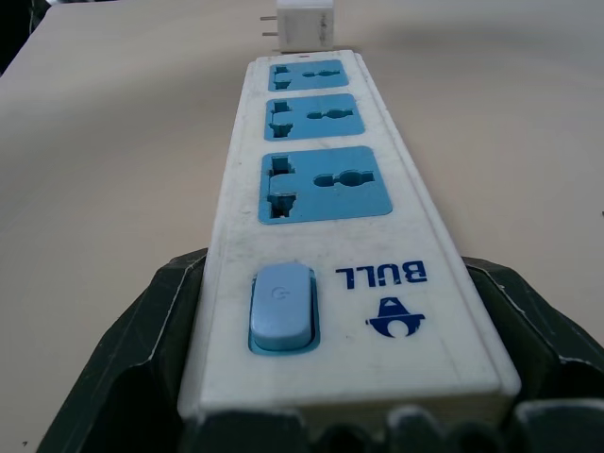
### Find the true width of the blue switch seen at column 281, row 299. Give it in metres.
approx. 0.011 metres

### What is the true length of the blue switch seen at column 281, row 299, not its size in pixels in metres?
approx. 0.017 metres

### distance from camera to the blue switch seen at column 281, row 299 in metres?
approx. 0.067 metres

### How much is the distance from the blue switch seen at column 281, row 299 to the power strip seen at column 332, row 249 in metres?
approx. 0.018 metres

